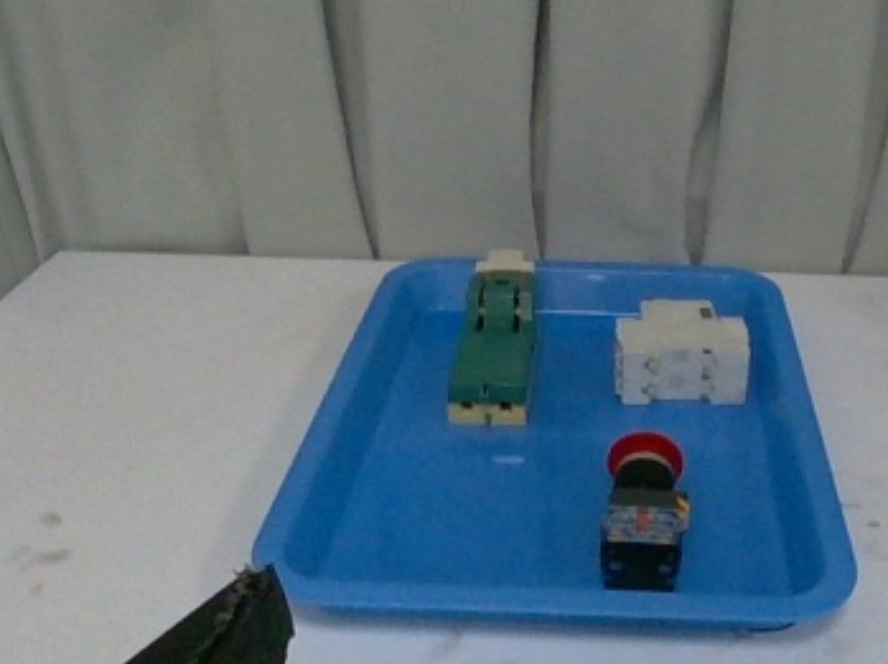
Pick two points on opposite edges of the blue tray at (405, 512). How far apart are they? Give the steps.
True size ≈ 26.3 cm
Edge pixels: (307, 433), (824, 451)
Size in the image = √((824 - 307)² + (451 - 433)²) = 517 px
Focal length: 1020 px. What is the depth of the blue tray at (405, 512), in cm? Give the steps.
Distance = focal length · true size / size in the image = 1020 · 26.3 / 517 = 51.9 cm
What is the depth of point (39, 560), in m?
0.484
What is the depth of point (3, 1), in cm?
65.7
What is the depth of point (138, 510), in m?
0.517
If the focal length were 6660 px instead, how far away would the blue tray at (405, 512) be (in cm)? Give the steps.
Distance = focal length · true size / size in the image = 6660 · 26.3 / 517 = 338.8 cm
